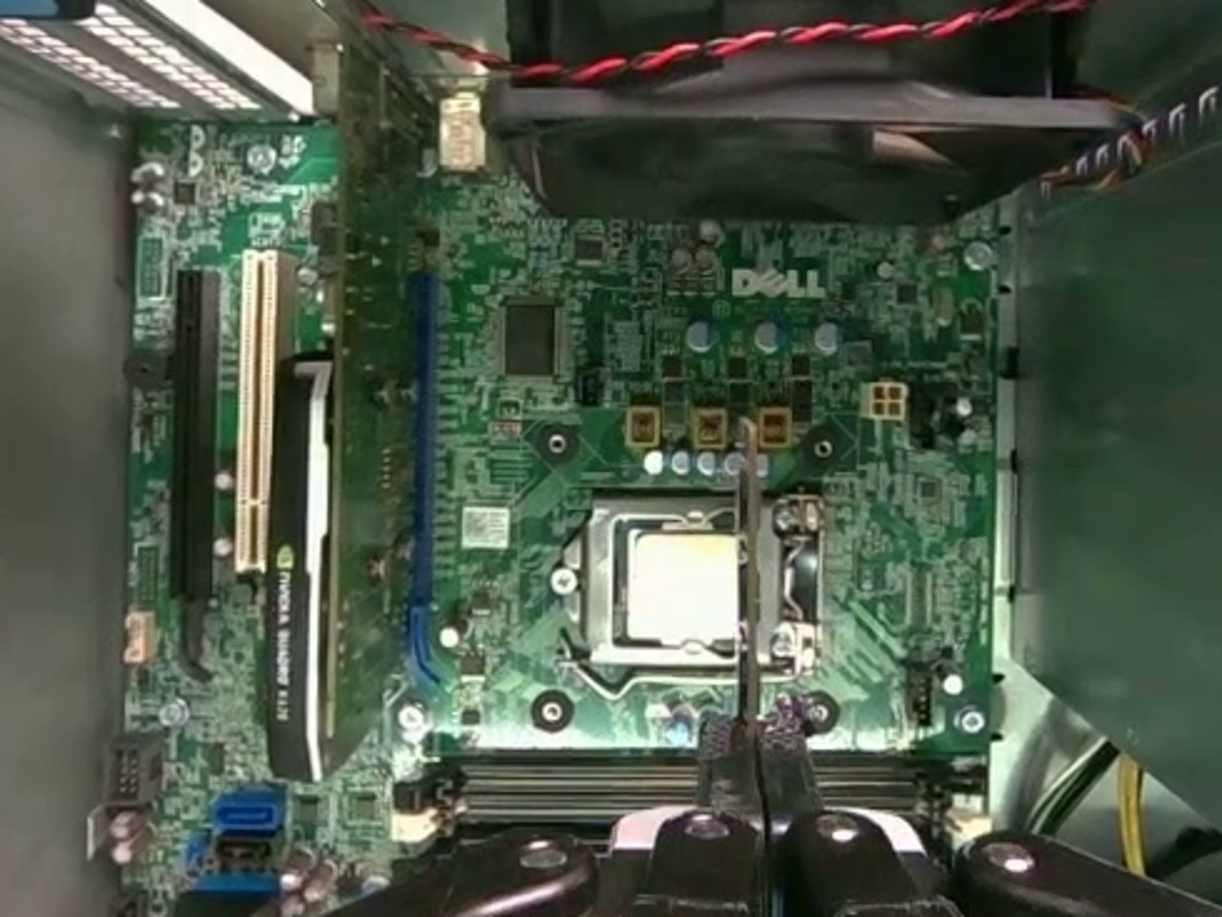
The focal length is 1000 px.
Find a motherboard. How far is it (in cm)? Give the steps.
Position in the image: (451, 428)
Opposite edges: (130, 505), (992, 516)
Size in the image = sqrt((992 - 130)^2 + (516 - 505)^2) = 862 px
Actual size: about 24.3 cm
Distance = focal length * actual size / size in the image = 1000 * 24.3 / 862 = 28.2 cm
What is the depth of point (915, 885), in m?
0.101
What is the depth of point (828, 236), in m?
0.281
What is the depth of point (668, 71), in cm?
13.5
